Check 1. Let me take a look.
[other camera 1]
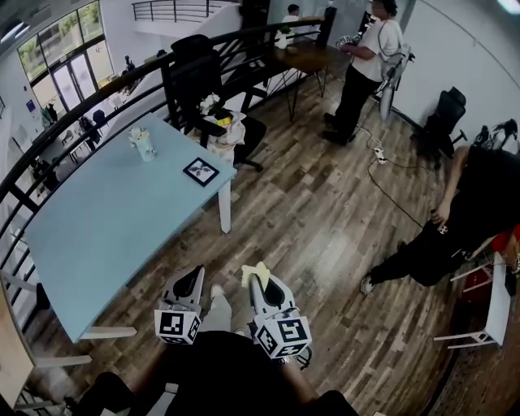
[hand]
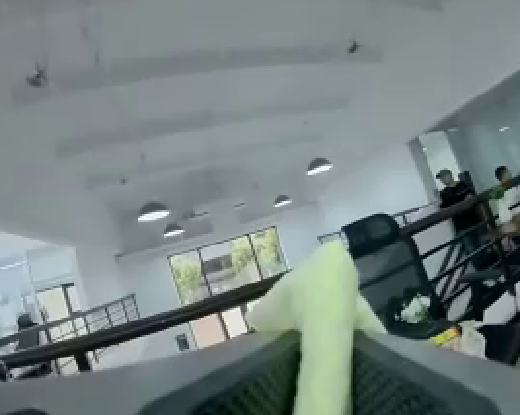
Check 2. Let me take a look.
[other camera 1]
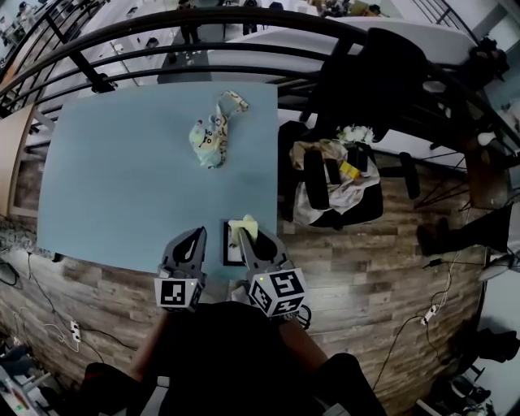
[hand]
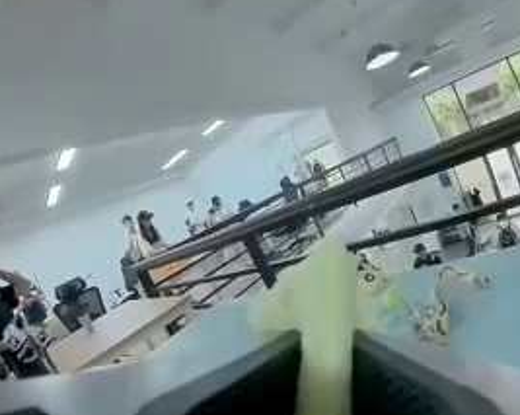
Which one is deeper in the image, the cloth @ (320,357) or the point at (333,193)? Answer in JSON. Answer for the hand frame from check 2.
{"result": "point at (333,193)"}
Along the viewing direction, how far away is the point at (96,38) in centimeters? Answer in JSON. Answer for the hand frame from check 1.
{"result_cm": 273}
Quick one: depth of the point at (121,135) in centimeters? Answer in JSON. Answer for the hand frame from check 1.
{"result_cm": 462}
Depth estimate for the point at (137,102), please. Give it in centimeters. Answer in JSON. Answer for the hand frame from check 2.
{"result_cm": 290}
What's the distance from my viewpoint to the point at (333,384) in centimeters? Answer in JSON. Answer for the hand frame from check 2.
{"result_cm": 9}
